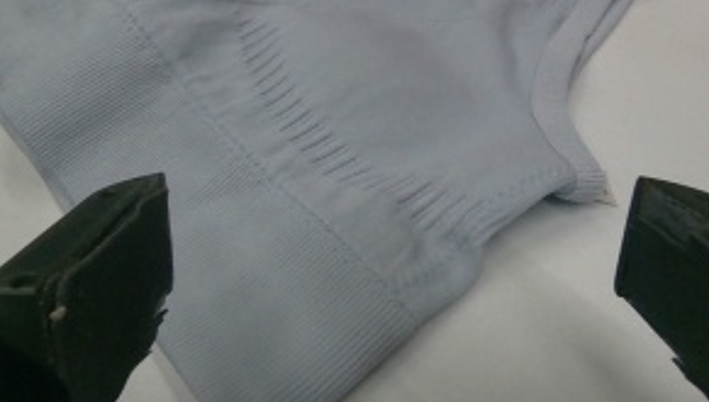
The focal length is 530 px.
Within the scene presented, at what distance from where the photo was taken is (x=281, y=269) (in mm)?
155

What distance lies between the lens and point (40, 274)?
62 millimetres

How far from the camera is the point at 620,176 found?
195 millimetres

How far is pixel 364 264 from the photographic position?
0.513ft

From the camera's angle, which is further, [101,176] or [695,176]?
[695,176]

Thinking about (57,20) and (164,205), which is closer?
(164,205)

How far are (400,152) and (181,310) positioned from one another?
0.290 feet

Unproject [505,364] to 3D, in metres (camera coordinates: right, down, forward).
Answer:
(0.041, 0.044, 0.147)

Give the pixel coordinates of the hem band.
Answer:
(227, 283)

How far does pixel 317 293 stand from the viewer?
0.491 ft

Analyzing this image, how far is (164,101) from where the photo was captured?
0.622 ft

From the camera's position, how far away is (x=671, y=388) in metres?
0.14

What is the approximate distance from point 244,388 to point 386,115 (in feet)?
0.35

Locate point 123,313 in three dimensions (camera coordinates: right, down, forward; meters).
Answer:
(-0.033, 0.016, 0.075)

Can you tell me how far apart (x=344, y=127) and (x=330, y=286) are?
0.06 meters

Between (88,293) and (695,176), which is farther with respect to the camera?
(695,176)

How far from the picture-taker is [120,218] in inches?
3.02

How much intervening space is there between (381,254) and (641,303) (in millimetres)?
79
